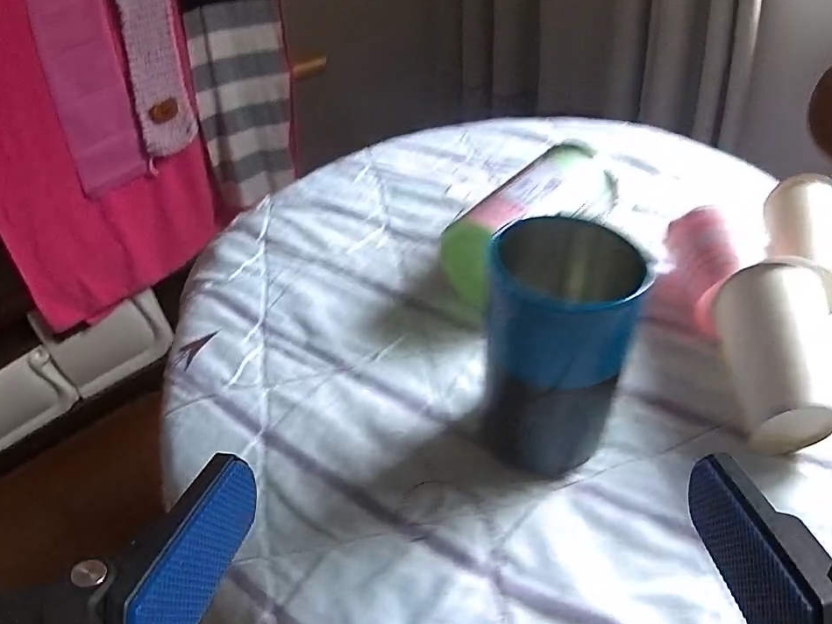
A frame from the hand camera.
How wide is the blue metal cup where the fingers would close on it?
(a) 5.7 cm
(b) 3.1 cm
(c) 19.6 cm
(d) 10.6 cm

a

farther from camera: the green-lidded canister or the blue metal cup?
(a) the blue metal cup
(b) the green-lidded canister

b

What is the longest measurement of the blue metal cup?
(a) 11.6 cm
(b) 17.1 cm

a

